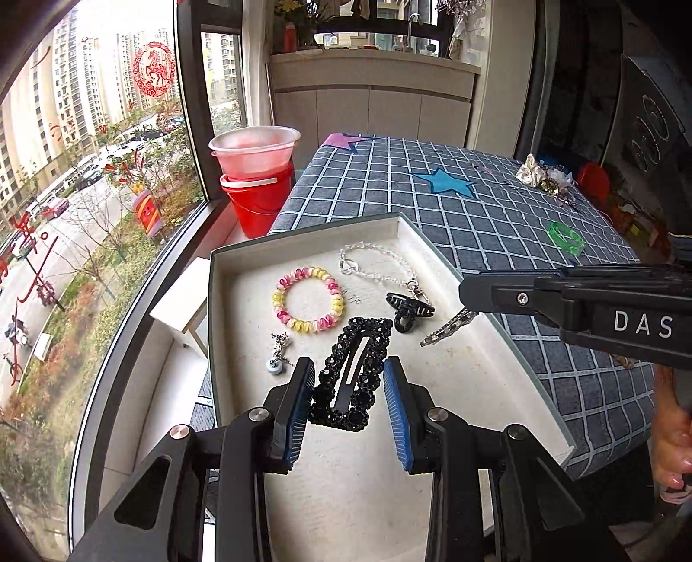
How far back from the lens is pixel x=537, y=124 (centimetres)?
About 96.4 cm.

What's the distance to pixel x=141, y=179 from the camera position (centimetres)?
About 64.8 cm.

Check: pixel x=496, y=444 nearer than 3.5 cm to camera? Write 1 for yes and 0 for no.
0

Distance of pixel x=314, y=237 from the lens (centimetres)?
About 26.7 cm.

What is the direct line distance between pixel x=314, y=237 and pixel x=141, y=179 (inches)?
About 33.6 in.

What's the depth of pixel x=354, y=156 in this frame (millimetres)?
About 498 mm.

